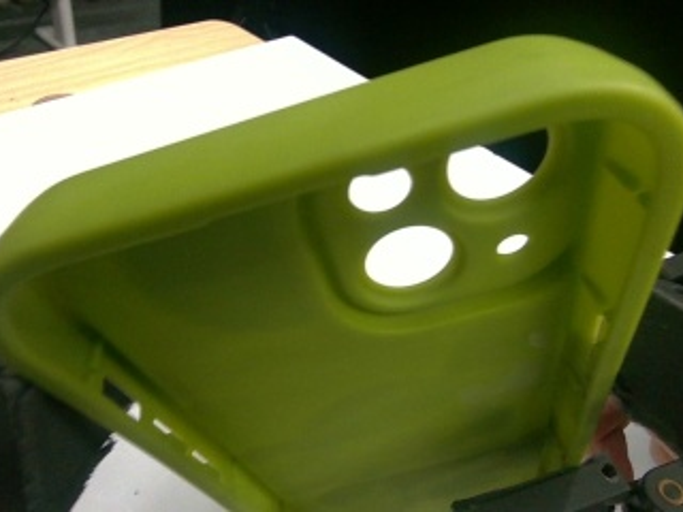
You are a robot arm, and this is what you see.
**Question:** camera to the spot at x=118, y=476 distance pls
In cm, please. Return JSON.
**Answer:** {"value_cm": 17.7}

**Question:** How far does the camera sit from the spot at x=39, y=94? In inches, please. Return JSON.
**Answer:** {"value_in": 13.8}

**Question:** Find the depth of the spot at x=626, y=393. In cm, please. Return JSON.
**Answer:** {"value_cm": 8.3}

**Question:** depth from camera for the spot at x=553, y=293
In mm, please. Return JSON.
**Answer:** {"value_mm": 90}

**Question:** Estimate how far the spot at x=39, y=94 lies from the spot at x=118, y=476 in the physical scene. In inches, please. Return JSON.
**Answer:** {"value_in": 12.2}

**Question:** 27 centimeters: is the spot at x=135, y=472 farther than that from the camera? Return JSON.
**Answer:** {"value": false}

